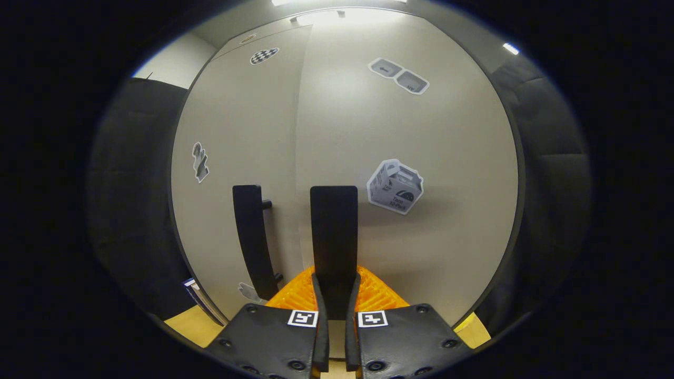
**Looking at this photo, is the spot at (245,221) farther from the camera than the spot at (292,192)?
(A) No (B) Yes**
(A) No

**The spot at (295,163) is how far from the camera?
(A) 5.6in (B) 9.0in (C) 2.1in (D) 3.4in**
(A) 5.6in

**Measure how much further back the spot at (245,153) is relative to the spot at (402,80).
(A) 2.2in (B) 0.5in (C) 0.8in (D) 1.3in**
(D) 1.3in

